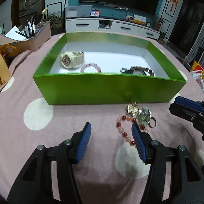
In camera coordinates, the cream watch at (71, 59) has a depth of 200 mm.
The gold flower brooch at (132, 108) has a depth from the camera of 165 mm.
The photo places the green box at (111, 89) at a depth of 144 mm.
Point (87, 30) sits 1396 mm from the camera.
The camera sees point (114, 120) at a depth of 163 mm.
The z-distance from the camera to point (87, 32) is 226 mm.
Point (84, 136) and point (77, 123) differ in depth, and the closer of them is point (84, 136).
The direct distance between the green box at (111, 89) and the cream watch at (71, 59) works out to 129 mm.
